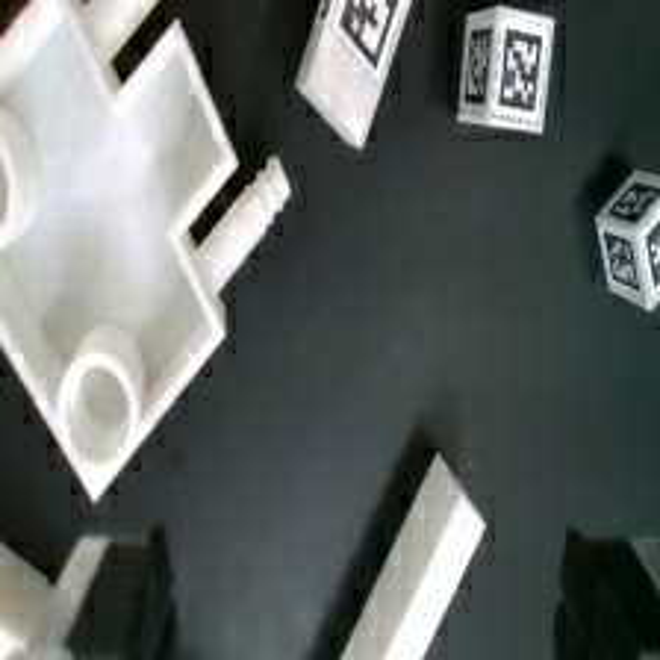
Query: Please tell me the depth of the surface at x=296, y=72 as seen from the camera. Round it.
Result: Its depth is about 23 centimeters.
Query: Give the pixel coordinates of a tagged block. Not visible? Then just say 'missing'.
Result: x=360, y=60
